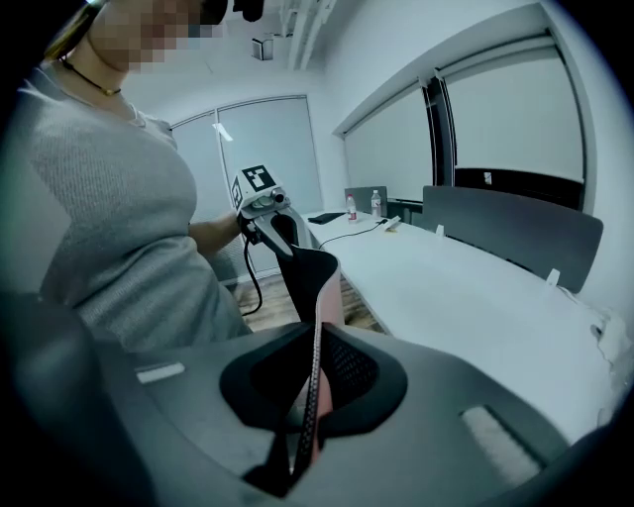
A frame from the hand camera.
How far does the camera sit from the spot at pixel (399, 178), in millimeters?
1037mm.
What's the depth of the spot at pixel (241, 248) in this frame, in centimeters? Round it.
190cm.
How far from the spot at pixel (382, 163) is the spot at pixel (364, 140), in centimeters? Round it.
39cm.
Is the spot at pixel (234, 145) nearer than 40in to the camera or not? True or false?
False.
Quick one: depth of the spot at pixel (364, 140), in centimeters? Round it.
129cm.
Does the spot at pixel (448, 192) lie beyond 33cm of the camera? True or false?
True.
